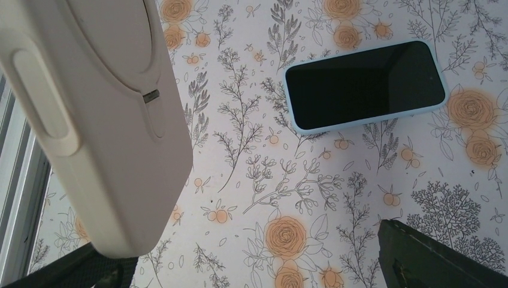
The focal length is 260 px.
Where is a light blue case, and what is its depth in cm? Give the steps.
Pixel: (341, 126)
Opposite edges: (287, 101), (440, 71)
Size in the image = √((440 - 287)² + (101 - 71)²) = 156 px
Physical size ≈ 15.2 cm
Depth = focal length × physical size / size in the image = 260 × 15.2 / 156 = 25.3 cm
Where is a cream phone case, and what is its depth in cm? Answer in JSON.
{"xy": [85, 62], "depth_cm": 6.0}
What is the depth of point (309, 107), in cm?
25.5
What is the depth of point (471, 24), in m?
0.27
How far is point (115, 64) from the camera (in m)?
0.07
